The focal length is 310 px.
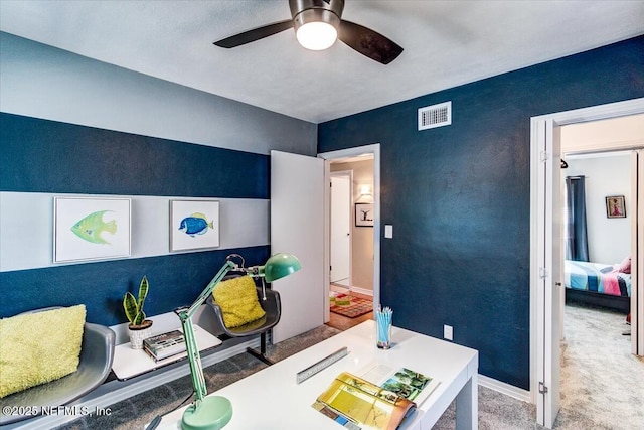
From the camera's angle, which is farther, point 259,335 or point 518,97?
point 259,335

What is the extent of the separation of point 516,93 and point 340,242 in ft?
12.6

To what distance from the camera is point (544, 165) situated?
7.15 ft

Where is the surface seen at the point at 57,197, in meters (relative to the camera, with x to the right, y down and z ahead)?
(-1.80, -0.12, 2.10)

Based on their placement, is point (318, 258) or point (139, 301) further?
point (318, 258)

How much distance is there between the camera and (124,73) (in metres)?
2.41

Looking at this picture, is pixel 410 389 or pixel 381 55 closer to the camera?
pixel 410 389

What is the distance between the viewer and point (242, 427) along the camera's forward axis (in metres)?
1.13

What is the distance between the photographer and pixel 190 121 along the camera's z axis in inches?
111

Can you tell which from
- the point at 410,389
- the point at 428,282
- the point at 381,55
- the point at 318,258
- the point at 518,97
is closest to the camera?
the point at 410,389

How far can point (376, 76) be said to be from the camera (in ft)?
8.36

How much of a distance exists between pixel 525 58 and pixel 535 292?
1726 millimetres

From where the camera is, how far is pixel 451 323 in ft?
9.14

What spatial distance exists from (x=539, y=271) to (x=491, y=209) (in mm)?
585

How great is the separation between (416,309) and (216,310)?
6.10 ft

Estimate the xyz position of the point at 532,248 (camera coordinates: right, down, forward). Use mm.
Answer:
(1593, 251, 2328)

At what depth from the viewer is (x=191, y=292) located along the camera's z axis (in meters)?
2.82

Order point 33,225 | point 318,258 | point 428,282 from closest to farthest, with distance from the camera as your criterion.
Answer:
1. point 33,225
2. point 428,282
3. point 318,258

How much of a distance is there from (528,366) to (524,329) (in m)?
0.27

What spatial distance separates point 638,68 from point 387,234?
7.07ft

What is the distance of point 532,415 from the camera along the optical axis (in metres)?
2.18

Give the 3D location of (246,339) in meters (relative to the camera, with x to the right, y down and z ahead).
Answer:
(-0.79, 1.30, 3.22)

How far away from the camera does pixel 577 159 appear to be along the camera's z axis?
5.88m
